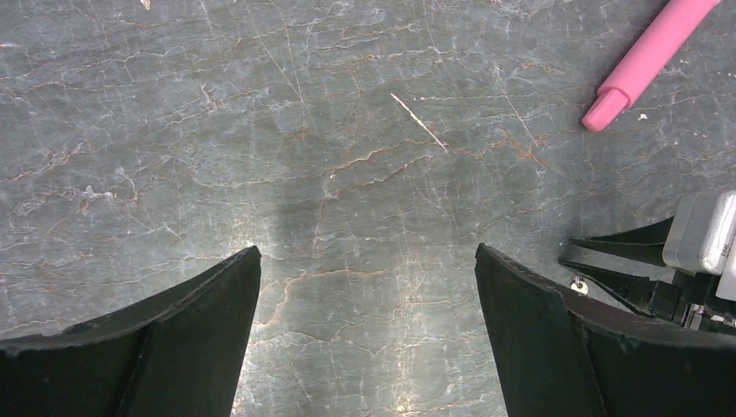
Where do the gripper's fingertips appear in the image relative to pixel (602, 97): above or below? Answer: below
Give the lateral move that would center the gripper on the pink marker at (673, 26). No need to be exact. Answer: right: 0.27 m
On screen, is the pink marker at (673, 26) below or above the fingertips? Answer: above
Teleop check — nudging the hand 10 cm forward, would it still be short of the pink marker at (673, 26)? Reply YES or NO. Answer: YES
